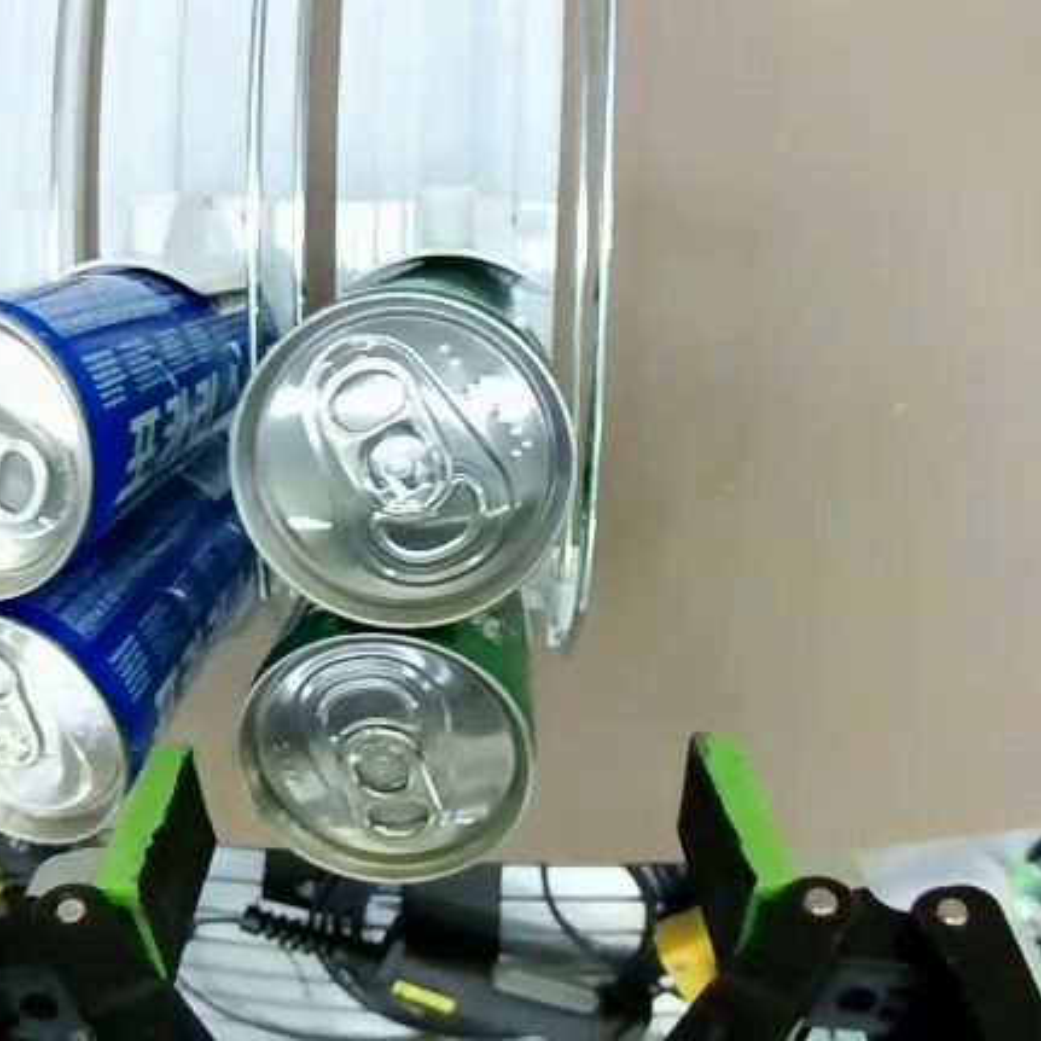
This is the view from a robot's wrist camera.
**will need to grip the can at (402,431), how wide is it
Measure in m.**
0.050

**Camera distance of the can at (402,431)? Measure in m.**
0.126

